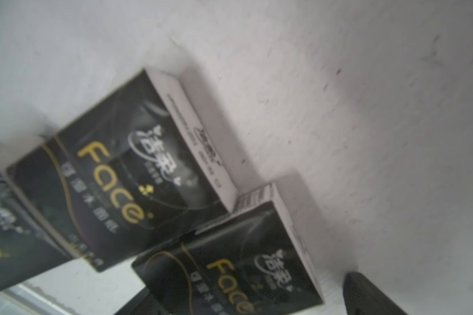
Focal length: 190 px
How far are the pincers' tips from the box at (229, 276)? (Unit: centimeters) 3.2
